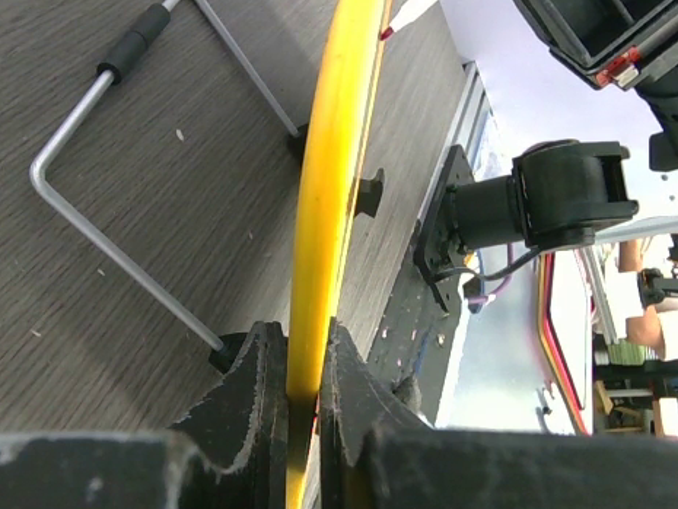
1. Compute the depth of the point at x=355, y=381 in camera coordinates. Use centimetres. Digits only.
10.2
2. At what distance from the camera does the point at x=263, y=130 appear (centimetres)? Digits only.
31.9
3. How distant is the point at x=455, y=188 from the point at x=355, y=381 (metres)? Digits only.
0.461
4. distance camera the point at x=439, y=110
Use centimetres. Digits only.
61.0
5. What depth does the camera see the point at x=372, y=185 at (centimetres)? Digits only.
36.4
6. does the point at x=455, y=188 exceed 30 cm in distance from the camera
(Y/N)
Y
